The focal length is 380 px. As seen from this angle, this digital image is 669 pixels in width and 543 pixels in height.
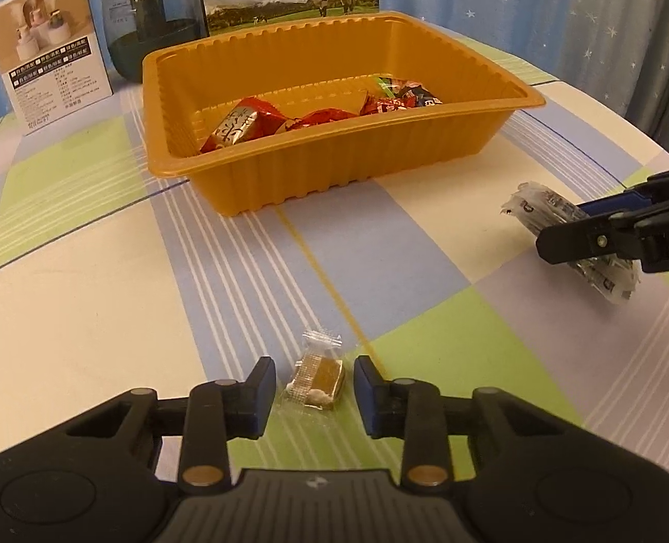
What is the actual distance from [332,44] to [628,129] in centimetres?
37.1

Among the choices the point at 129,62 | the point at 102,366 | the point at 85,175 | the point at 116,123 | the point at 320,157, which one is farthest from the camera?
the point at 129,62

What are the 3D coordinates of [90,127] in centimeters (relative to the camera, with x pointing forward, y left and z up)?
(33.8, 26.5, 15.9)

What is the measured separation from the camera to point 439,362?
176 millimetres

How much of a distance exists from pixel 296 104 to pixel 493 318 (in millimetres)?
254

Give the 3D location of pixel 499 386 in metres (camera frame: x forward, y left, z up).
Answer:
(0.167, -0.080, -0.055)

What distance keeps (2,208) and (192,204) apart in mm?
210

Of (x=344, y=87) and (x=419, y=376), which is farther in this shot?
(x=344, y=87)

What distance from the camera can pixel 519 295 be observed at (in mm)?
200

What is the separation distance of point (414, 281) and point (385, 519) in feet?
0.541

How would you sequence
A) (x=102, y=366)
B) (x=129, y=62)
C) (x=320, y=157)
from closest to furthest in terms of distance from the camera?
(x=102, y=366) → (x=320, y=157) → (x=129, y=62)

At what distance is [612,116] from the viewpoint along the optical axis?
1.205 feet

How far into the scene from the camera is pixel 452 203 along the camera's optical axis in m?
0.249

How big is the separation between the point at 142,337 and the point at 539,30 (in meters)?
1.141

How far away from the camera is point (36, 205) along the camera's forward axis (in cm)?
25.4

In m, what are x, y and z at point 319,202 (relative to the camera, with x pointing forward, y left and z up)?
(0.248, 0.010, 0.045)

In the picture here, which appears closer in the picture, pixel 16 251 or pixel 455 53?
pixel 16 251

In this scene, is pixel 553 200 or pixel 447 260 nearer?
pixel 553 200

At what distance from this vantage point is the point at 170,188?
10.22 inches

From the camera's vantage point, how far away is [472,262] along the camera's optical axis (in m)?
0.216

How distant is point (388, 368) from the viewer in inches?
6.89

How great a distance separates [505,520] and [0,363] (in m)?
0.259

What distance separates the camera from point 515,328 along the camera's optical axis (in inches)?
7.34
